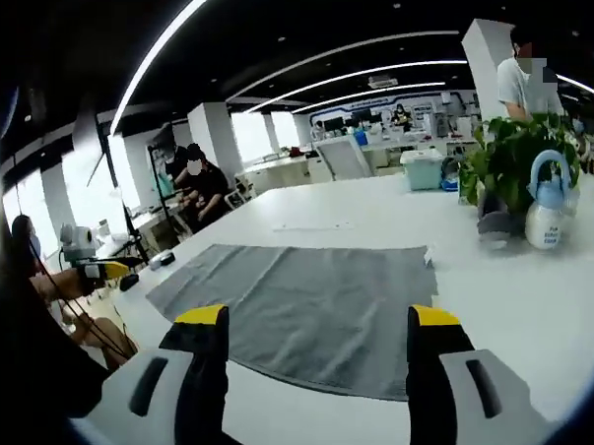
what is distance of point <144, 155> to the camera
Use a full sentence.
In this image, the depth of point <144, 155> is roughly 3.654 m.

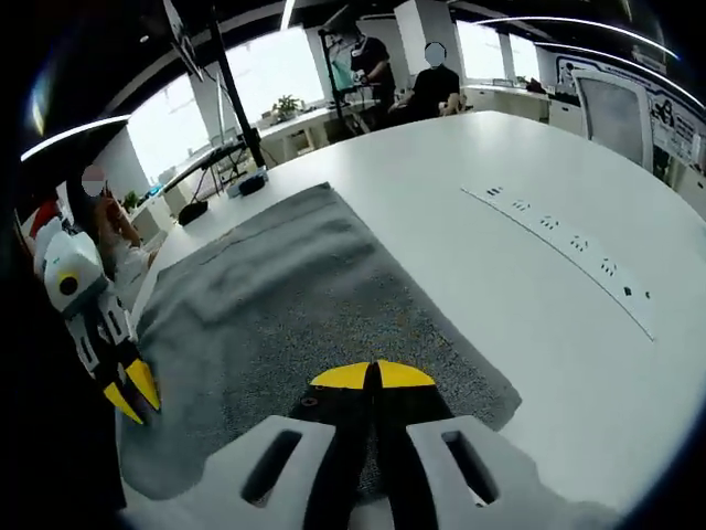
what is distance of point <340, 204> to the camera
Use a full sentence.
In this image, the depth of point <340, 204> is roughly 0.295 m.

